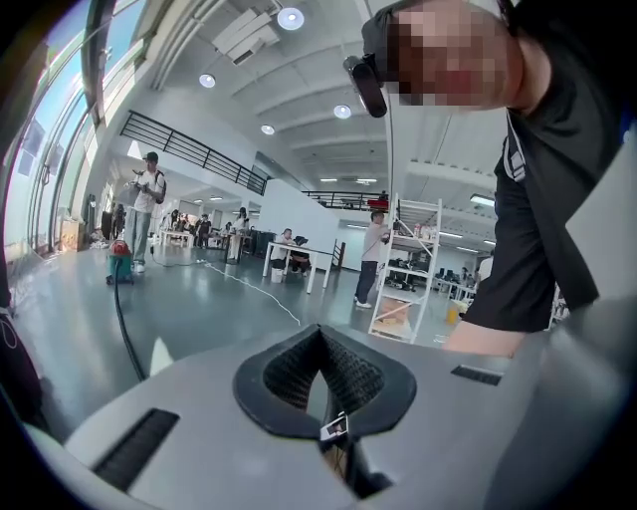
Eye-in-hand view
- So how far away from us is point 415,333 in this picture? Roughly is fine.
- 5 ft.
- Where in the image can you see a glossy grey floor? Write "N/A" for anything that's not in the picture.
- 198,320
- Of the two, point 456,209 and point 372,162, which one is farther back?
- Point 372,162.
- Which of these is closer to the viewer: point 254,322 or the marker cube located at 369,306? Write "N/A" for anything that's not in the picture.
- N/A
